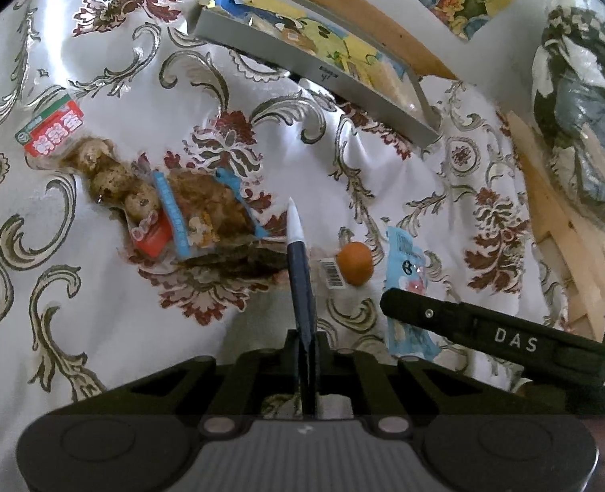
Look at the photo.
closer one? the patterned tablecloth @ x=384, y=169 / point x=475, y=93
patterned tablecloth @ x=384, y=169
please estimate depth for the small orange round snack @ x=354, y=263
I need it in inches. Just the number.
9.7
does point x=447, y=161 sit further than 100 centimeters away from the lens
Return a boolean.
false
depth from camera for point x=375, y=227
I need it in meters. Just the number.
0.327
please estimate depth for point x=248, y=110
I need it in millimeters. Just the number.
238
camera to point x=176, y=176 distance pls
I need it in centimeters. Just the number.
19.9
